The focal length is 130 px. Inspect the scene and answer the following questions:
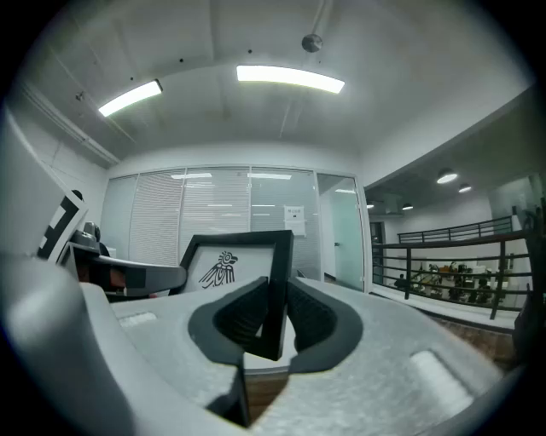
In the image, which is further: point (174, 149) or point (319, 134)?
point (319, 134)

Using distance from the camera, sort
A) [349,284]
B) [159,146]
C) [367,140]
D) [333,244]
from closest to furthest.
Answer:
[159,146] → [367,140] → [349,284] → [333,244]

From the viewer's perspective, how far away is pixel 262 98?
1962mm

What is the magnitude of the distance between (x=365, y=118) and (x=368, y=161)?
38.58 inches

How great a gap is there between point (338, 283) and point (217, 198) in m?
3.406

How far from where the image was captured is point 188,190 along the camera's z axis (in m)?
1.908

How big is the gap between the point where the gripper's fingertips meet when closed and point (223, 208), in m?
1.999

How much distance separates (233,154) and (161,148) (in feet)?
5.088

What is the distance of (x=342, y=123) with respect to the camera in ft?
8.221

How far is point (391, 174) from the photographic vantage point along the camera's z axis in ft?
5.817

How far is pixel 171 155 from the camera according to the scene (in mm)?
1952

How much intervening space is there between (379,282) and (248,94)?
457.7 cm

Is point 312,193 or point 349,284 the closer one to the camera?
point 312,193

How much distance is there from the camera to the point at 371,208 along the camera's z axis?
4643mm

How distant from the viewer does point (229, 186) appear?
2.020m

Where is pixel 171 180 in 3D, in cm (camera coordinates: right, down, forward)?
(-177.3, -57.3, 188.6)

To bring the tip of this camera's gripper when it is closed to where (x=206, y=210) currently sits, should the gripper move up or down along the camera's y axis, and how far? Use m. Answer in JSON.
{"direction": "up", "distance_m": 0.099}

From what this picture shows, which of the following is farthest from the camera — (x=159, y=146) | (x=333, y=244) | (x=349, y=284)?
(x=333, y=244)

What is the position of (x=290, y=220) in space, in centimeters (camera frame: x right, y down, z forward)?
(27.4, 10.3, 206.1)

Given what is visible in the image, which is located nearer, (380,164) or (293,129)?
(380,164)

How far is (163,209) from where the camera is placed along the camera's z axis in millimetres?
1789

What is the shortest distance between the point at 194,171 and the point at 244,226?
1294 millimetres

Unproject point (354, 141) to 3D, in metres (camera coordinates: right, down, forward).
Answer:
(1.950, -1.736, 2.581)

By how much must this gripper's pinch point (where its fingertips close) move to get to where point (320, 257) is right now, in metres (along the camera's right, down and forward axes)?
(0.789, 0.681, 1.918)

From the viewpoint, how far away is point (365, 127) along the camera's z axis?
214.1 centimetres

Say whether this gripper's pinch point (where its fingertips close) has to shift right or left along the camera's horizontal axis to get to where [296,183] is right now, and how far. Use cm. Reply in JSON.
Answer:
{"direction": "right", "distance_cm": 40.7}

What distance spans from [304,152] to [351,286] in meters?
3.060
